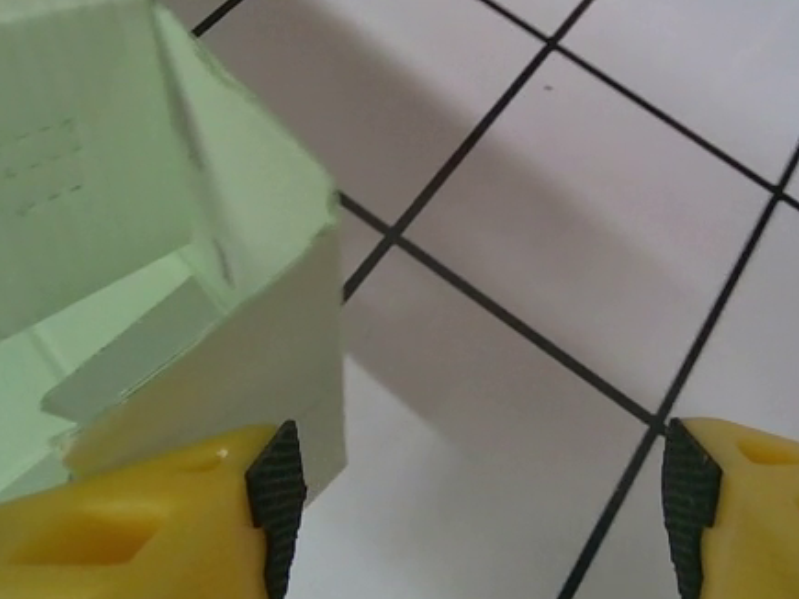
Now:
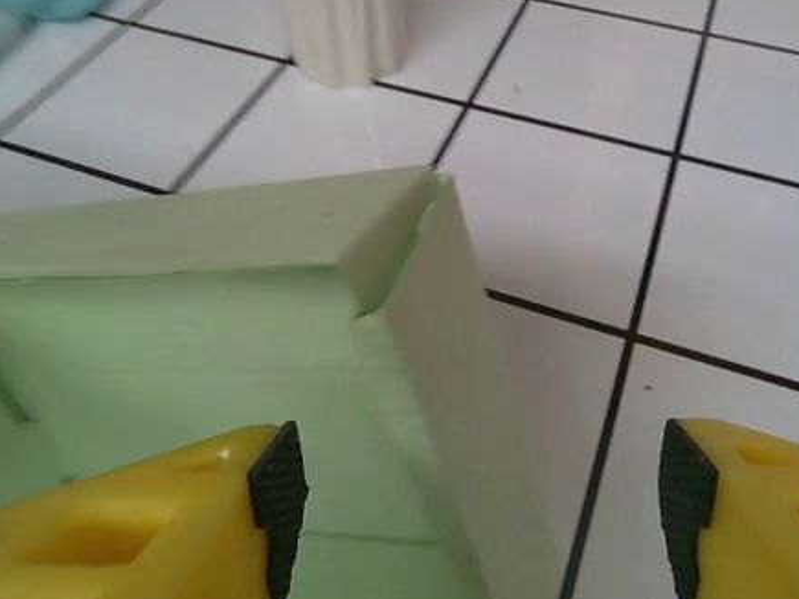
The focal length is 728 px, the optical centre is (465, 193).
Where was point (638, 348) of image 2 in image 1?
[553, 54]
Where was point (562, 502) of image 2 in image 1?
[435, 149]
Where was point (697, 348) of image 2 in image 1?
[607, 71]
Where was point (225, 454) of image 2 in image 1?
on the gripper
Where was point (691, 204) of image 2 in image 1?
out of view
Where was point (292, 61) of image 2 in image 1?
out of view
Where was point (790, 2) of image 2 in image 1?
out of view
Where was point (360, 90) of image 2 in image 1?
out of view
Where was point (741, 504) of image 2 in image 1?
on the gripper
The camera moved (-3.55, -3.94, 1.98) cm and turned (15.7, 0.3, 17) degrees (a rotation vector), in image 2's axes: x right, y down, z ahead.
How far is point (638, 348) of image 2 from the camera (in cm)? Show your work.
Match in image 1: (553, 54)
Lens distortion: small
With the camera's turn undone = (553, 54) rotated by (-15.7, -0.3, -17) degrees = (533, 234)
Shift in y = 234 - 348 = -114 px
Pixels from centre = 234 - 193 = 41 px
Depth = (focal length * move down - pixels from centre * move ahead) / shift = (728 * (-3.94) - 41 * 1.98) / (-114) = (-2868.32 - 81.18) / (-114) = -2949.5 / (-114) = 25.9 cm
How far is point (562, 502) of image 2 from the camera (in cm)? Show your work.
Match in image 1: (435, 149)
Lens distortion: small
With the camera's turn undone = (435, 149) rotated by (-15.7, -0.3, -17) degrees = (449, 360)
Shift in y = 360 - 502 = -142 px
Pixels from centre = 360 - 193 = 167 px
Depth = (focal length * move down - pixels from centre * move ahead) / shift = (728 * (-3.94) - 167 * 1.98) / (-142) = (-2868.32 - 330.66) / (-142) = -3198.98 / (-142) = 22.5 cm
